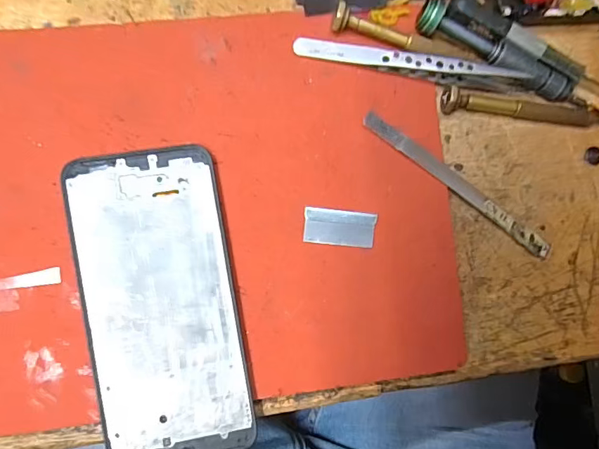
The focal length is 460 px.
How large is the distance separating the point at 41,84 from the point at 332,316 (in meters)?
0.193

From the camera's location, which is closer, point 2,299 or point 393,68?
point 2,299

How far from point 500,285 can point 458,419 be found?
0.149 meters

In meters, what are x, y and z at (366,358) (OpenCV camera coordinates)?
(0.036, 0.074, 0.248)

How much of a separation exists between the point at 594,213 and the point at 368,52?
0.529ft

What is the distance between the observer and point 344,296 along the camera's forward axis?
0.818 ft

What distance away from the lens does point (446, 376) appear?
25.7cm

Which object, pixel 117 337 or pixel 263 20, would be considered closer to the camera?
pixel 117 337

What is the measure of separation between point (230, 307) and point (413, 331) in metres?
0.102

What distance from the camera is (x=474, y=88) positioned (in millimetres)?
275

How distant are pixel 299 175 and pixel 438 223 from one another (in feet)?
0.266

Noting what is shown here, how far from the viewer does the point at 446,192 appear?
0.863 feet

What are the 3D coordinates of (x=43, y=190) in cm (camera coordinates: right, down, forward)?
(-13.1, -1.6, 23.6)

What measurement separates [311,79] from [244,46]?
0.129ft

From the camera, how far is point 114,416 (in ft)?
0.721

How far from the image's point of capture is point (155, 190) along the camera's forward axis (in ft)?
0.786

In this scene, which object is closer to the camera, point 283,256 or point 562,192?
point 283,256

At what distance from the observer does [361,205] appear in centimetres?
25.8

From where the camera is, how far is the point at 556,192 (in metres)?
0.280

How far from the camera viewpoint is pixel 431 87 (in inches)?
10.70

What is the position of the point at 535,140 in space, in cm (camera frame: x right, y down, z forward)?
(13.6, -4.7, 28.0)
